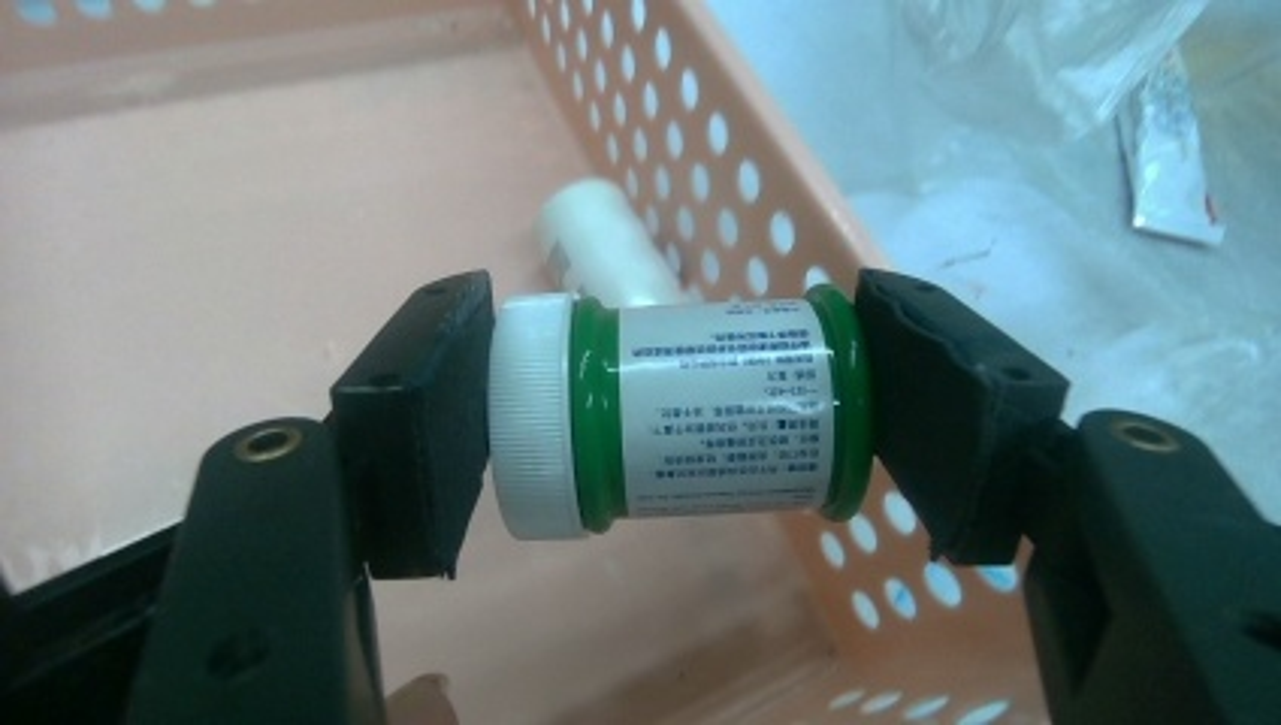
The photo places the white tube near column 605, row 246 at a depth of 7 inches.
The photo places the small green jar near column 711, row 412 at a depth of 3 inches.
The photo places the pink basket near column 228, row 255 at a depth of 8 inches.
